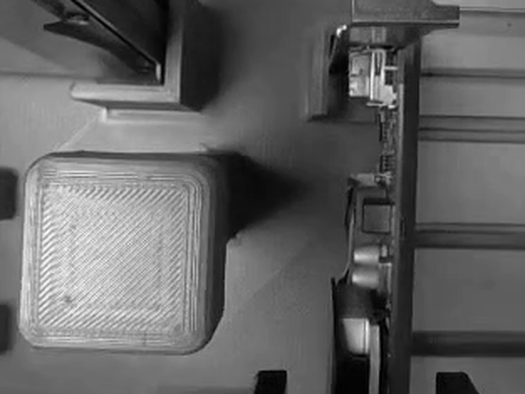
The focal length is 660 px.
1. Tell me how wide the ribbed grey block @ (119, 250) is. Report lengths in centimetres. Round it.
About 3 centimetres
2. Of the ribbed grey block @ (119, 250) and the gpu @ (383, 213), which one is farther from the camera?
The gpu
